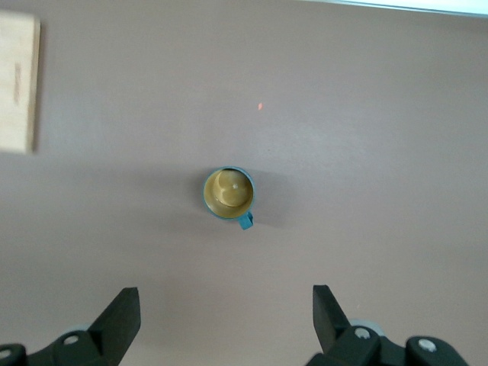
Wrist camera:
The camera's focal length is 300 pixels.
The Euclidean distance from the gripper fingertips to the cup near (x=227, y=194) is 363 millimetres.
